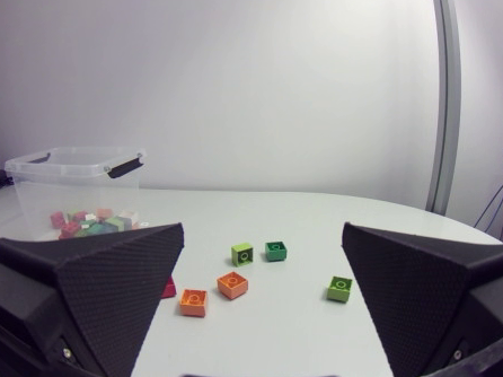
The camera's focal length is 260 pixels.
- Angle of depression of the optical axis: 18 deg
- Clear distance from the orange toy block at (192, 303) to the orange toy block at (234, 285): 25 mm
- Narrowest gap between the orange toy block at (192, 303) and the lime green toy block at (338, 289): 163 mm
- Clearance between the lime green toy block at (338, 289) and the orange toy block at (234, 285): 109 mm
